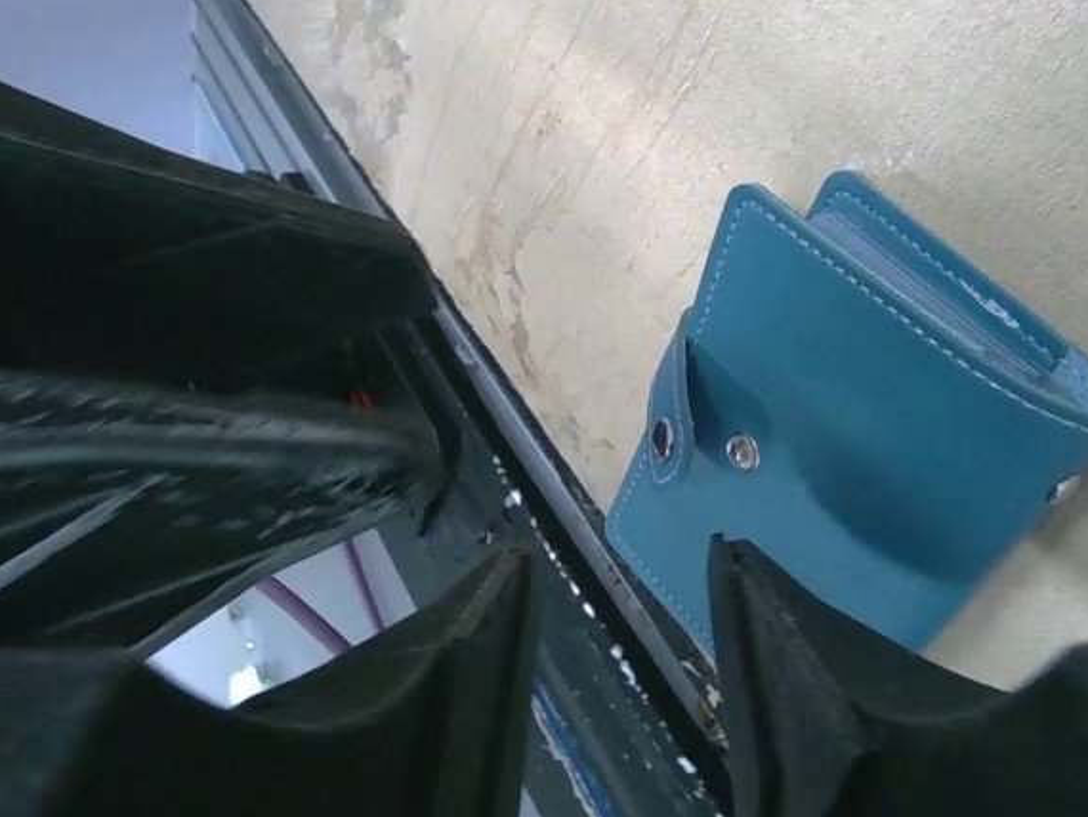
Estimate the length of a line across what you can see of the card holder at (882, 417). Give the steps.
True span ≈ 7.6 cm
Edge pixels: (680, 326), (983, 573)
Span in pixels = sqrt((983 - 680)^2 + (573 - 326)^2) = 391 px
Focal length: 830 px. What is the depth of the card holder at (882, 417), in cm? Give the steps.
Depth = focal length * true span / span in pixels = 830 * 7.6 / 391 = 16.1 cm
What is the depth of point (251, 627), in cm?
75.5
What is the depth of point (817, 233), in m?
0.151
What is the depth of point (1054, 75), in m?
0.135
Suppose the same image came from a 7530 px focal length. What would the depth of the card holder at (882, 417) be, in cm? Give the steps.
Depth = focal length * true span / span in pixels = 7530 * 7.6 / 391 = 146.4 cm
